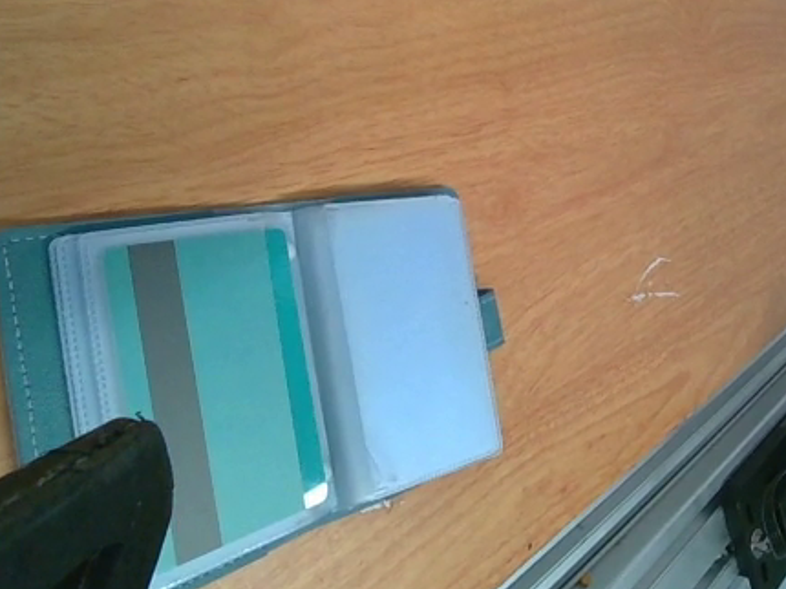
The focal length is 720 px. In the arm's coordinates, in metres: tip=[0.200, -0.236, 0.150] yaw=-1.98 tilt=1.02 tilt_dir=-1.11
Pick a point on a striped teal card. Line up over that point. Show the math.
Striped teal card: pixel (220, 388)
Going straight down, the gripper lands at: (119, 422)
Offset right in the picture ≈ 0.021 m
Offset up in the picture ≈ 0.009 m
Picture right, in the arm's axes = (cos(yaw), sin(yaw)) = (cos(-1.98), sin(-1.98)) = (-0.398, -0.917)
Picture up, in the arm's axes = (-sin(yaw), cos(yaw)) = (0.917, -0.398)
Move = offset right × picture right + offset up × picture up = 0.021 × (-0.398, -0.917) + 0.009 × (0.917, -0.398) = (0.000, -0.023) m
New position = tip + move = (0.200, -0.236) + (0.000, -0.023) = (0.200, -0.259) m
Distance to move = √(0.000² + (-0.023)²) = 0.023 m
Lined up to begin with (within 0.02 m)? 0.023 ≥ 0.02, so no
